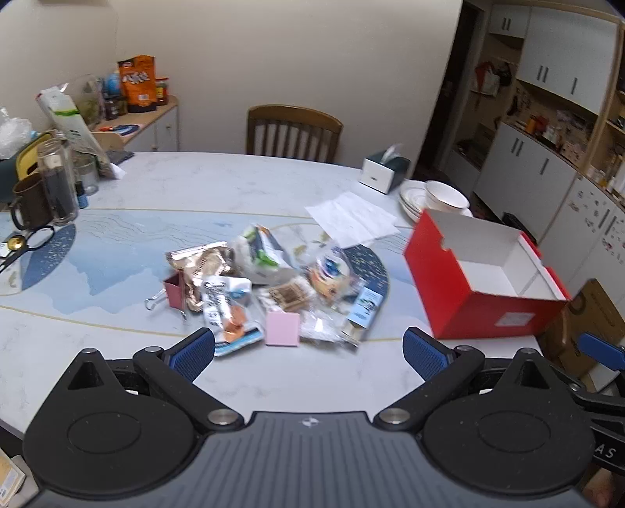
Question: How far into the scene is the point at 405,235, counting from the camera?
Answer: 61.9 cm

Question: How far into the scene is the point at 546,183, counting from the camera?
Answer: 163.0 cm

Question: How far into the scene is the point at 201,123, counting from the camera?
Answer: 126.9 cm

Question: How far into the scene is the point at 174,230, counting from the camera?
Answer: 50.3 cm

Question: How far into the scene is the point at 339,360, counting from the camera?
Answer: 36.4 cm

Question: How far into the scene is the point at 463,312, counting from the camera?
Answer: 36.8 cm

